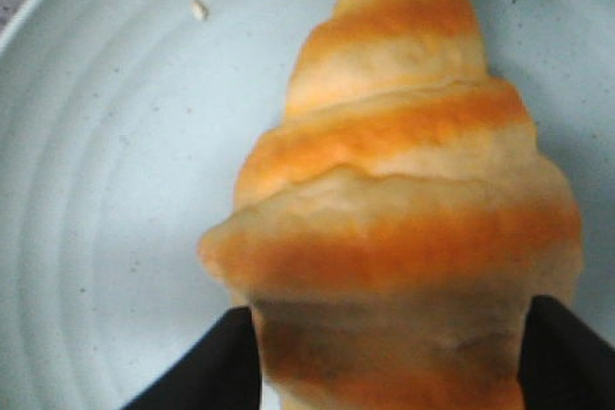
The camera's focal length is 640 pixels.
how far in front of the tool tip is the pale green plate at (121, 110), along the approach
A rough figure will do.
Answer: Roughly 54 mm.
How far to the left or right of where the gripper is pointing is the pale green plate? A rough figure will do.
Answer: Left by 66 mm.
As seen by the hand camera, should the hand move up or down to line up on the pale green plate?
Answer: Up.
